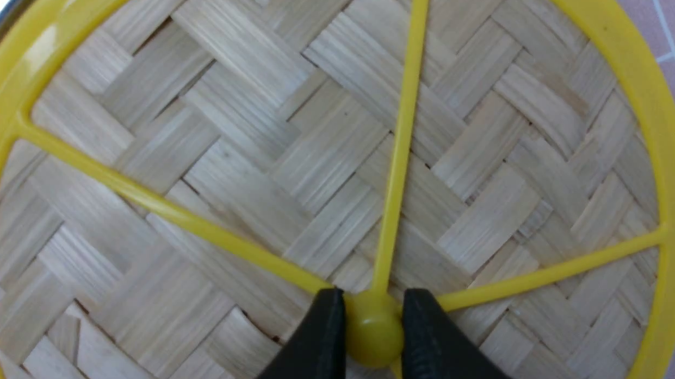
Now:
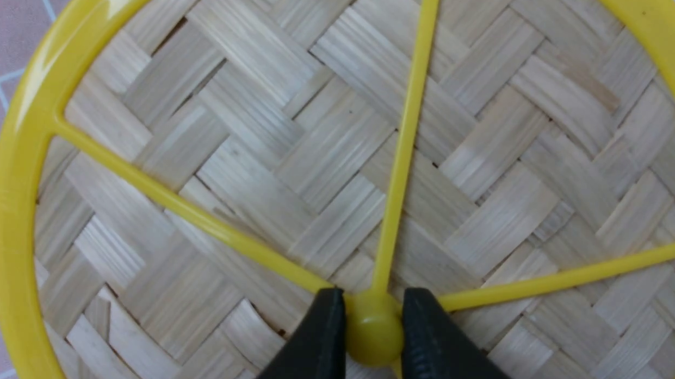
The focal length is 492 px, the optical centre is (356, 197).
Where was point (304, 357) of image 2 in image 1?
on the gripper
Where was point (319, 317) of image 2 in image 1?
on the gripper
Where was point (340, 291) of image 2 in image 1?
on the gripper
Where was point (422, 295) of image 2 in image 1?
on the gripper
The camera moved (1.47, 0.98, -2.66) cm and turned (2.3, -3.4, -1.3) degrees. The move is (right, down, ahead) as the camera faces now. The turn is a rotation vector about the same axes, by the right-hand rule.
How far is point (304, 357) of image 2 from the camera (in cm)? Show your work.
Match in image 1: it moves with the camera, so can't triangulate
Depth by eye: about 8.4 cm
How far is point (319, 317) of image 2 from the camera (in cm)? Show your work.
Match in image 1: it moves with the camera, so can't triangulate
Depth by eye: about 9.8 cm
